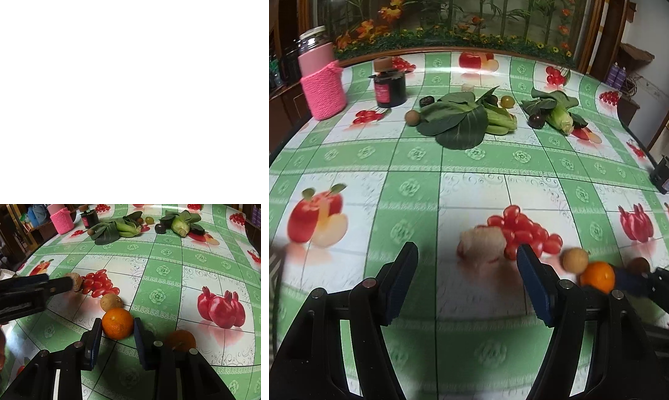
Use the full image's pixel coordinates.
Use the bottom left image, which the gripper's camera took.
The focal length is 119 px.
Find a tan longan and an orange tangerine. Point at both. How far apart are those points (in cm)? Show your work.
Tan longan: pixel (111, 302), depth ≈ 13.0 cm
Orange tangerine: pixel (118, 323), depth ≈ 10.6 cm
Gap across the image ≈ 1.9 cm
Depth gap = 13.0 − 10.6 = 2.4 cm
Straight-line distance = √(gap across the image² + depth gap²) = √(1.9² + 2.4²) = 3.1 cm
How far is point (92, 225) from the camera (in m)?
0.366
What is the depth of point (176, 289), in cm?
14.3
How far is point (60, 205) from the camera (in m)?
0.334
